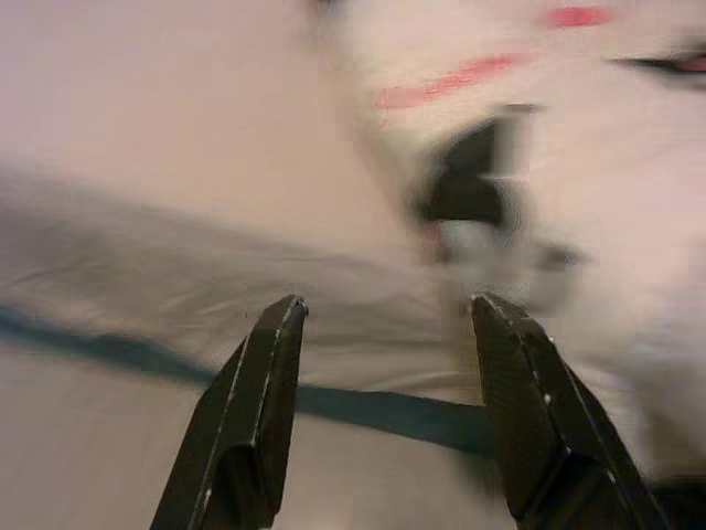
Measured from the camera, is the spot at pixel (536,233) farther than the spot at pixel (343,273)? True or false? false
The spot at pixel (466,133) — depth? Report lengths in inches. Digits only. 14
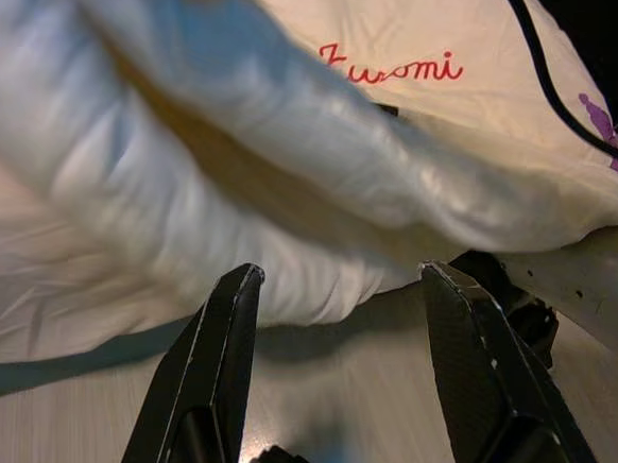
Measured from the camera, is the spot at pixel (486,93) farther than the spot at pixel (444,354)? True or false? true
The spot at pixel (20,336) — depth? Report lengths in inches. Digits only. 16
